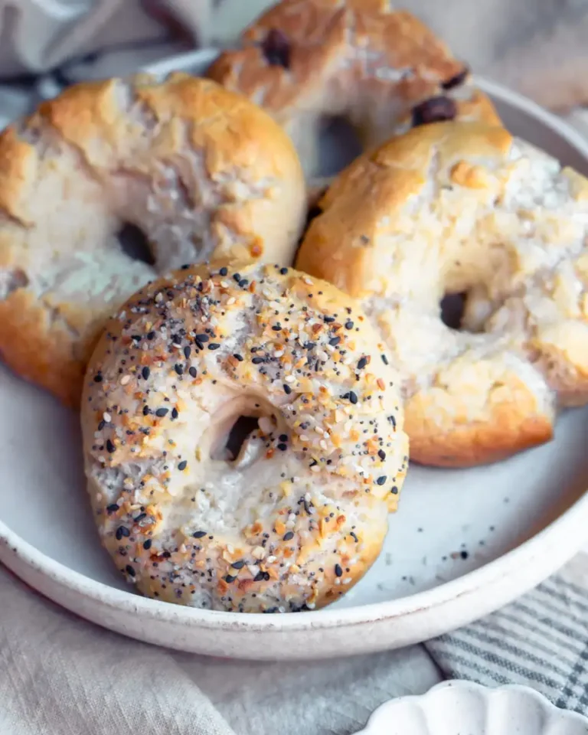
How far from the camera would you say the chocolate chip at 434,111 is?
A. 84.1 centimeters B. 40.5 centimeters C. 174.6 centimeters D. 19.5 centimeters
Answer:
B
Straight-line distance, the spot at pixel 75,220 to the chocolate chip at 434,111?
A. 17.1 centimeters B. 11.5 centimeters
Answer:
B
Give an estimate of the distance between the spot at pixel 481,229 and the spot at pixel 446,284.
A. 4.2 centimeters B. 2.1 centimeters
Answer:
B
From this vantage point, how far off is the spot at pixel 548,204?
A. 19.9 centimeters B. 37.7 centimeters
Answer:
B
